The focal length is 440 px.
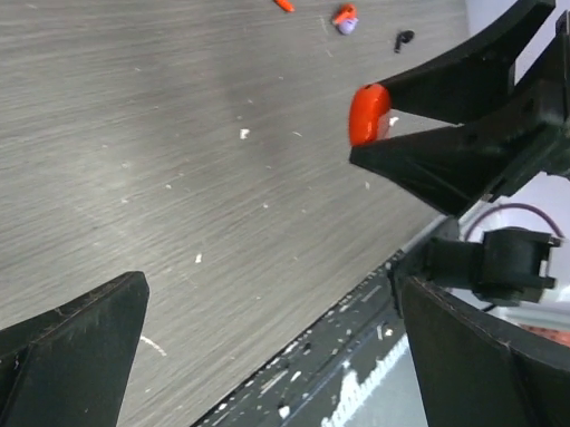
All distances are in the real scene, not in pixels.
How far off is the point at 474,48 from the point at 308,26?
18.8cm

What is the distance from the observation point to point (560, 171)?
246 mm

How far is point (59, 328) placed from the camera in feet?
0.300

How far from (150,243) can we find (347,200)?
0.753ft

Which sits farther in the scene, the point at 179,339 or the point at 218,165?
the point at 218,165

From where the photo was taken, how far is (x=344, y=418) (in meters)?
0.456

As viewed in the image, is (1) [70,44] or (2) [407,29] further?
(2) [407,29]

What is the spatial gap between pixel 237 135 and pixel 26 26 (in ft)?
0.510

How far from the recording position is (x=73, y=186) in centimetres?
25.4

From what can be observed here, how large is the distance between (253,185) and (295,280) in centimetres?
9.9

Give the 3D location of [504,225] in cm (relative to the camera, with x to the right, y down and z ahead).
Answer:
(39.5, 2.2, 78.9)

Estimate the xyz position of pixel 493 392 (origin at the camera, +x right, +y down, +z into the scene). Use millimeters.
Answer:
(41, 35, 85)

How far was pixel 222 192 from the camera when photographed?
33.6cm

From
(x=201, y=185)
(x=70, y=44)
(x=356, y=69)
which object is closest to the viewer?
(x=70, y=44)

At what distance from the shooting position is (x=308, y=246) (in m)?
0.412

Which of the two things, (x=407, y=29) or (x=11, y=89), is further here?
(x=407, y=29)

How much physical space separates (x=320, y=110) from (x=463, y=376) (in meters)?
0.351

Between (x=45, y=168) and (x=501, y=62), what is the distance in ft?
0.886

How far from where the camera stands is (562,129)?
7.74 inches

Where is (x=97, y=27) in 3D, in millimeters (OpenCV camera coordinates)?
(-113, -112, 264)

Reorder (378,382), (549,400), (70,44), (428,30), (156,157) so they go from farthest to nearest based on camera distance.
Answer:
(428,30)
(378,382)
(156,157)
(70,44)
(549,400)

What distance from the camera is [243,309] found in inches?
13.92

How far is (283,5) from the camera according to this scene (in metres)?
0.378
